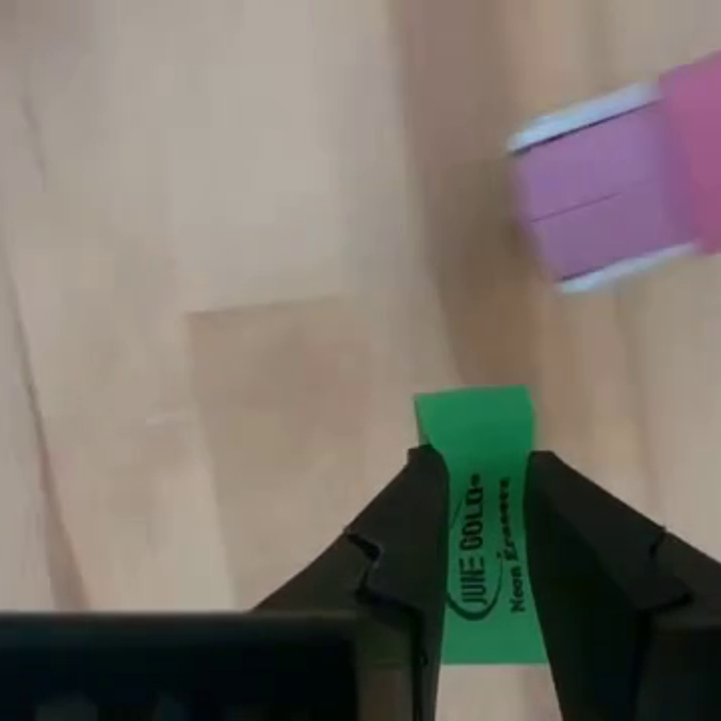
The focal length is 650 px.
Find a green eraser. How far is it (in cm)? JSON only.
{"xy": [475, 445], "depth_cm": 10.5}
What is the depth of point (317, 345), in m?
0.177
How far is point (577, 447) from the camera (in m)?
0.177
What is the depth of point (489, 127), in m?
0.166
